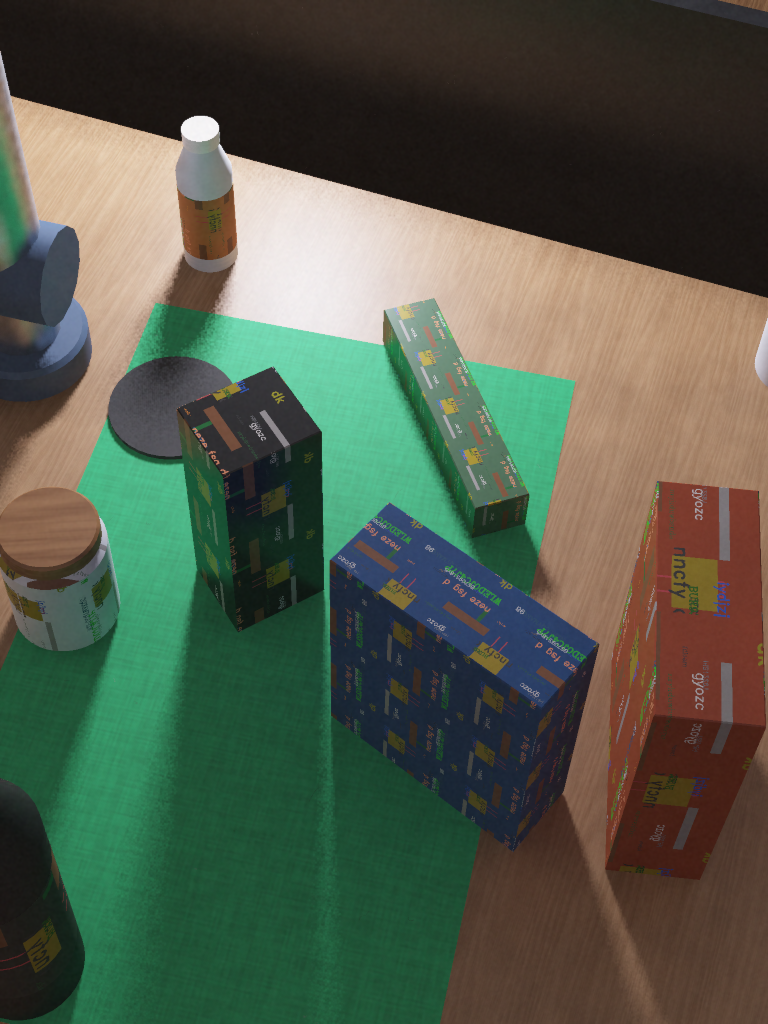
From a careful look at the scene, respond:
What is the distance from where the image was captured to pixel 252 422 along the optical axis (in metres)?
1.076

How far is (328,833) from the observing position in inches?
43.83

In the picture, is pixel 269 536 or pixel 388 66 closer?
pixel 269 536

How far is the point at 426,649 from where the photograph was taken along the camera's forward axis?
0.997 m

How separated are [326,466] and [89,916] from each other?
398mm

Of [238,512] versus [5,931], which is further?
[238,512]

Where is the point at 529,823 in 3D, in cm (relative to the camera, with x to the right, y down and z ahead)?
(9.7, 20.7, 109.9)

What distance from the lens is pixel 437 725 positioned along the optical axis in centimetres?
105.7

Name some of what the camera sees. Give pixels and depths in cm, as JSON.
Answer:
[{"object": "bottle", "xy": [206, 197], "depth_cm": 134.4}]

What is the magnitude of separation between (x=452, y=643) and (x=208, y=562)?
0.278 metres

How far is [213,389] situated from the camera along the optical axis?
133.2cm

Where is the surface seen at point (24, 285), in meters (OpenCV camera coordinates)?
(-0.267, -0.168, 1.230)

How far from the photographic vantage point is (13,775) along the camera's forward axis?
1133mm

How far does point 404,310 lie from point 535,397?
0.418 ft

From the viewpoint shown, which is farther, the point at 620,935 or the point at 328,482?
the point at 328,482

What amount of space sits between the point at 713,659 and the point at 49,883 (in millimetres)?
399

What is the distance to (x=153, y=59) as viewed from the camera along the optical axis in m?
1.573

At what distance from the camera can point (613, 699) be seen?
45.52 inches
